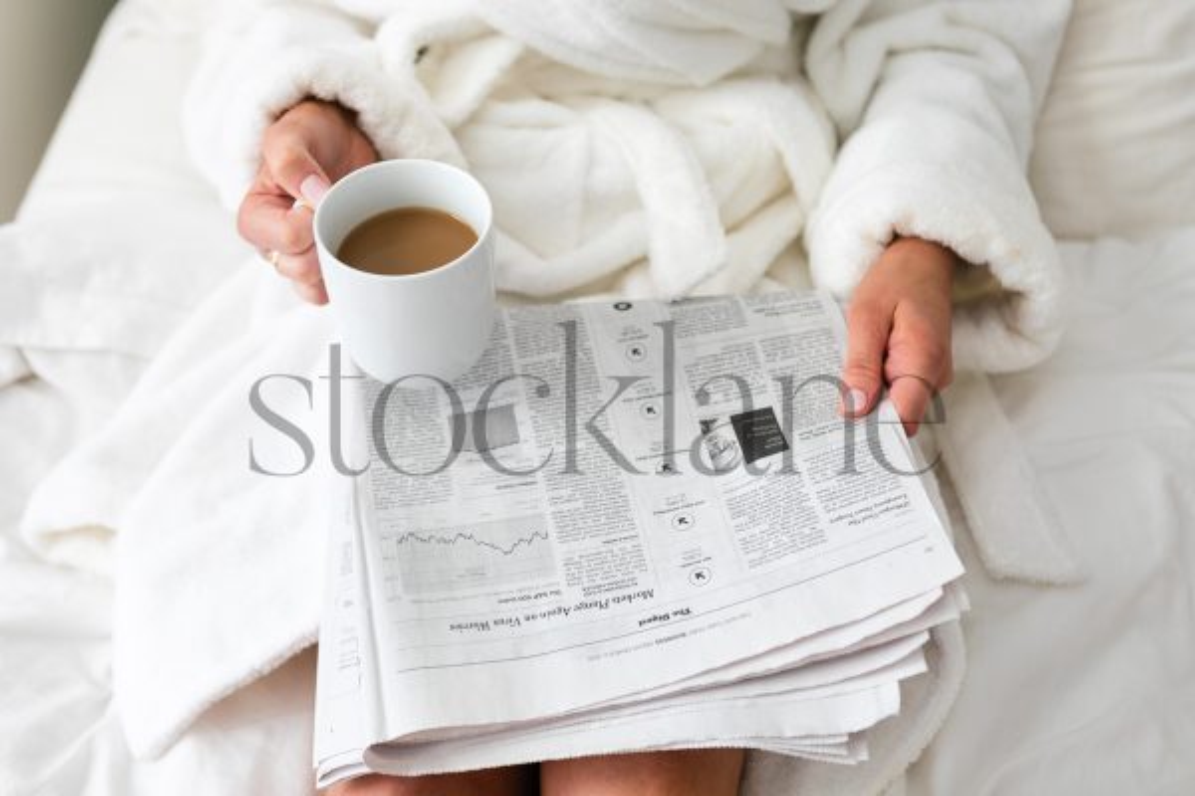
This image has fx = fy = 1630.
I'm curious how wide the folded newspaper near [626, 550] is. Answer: 29.2 centimetres
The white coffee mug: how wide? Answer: 8.1 centimetres
